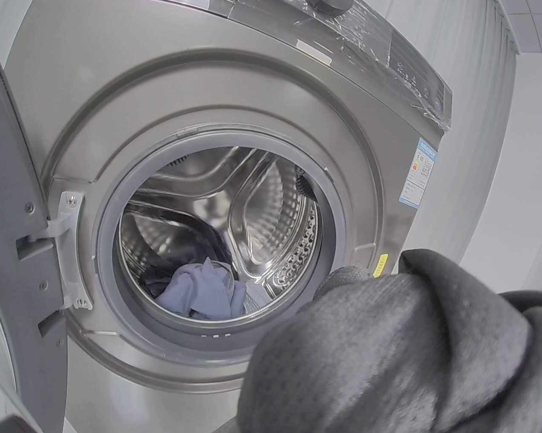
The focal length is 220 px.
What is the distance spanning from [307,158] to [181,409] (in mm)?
436

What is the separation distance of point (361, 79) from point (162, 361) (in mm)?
441

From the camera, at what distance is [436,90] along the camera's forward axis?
10.71 inches

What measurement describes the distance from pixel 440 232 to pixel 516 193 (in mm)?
1040

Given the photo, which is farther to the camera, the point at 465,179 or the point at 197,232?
the point at 465,179

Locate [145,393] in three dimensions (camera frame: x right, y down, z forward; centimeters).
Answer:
(-20.1, 25.3, 25.4)

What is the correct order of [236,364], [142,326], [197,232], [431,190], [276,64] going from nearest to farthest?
[276,64] → [142,326] → [236,364] → [197,232] → [431,190]

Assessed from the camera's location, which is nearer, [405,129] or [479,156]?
[405,129]

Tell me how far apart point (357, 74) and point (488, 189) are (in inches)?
95.67

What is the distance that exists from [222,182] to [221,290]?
0.769 ft

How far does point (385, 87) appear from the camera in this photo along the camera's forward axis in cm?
24.2

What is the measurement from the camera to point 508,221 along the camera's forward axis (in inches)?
53.18

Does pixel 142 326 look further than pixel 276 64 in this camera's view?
Yes

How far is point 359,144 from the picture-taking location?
0.869ft

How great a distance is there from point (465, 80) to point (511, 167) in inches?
46.21

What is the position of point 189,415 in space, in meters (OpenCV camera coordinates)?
(-0.162, 0.340, 0.297)

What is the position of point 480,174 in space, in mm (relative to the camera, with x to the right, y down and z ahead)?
(1771, -425, 1391)

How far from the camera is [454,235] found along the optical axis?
151.1 cm

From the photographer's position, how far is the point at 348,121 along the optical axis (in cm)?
24.9

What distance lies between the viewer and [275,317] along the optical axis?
367 millimetres

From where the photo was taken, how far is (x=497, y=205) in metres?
1.464

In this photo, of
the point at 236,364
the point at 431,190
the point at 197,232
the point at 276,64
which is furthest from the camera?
the point at 431,190

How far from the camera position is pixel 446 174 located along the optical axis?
1.201 metres
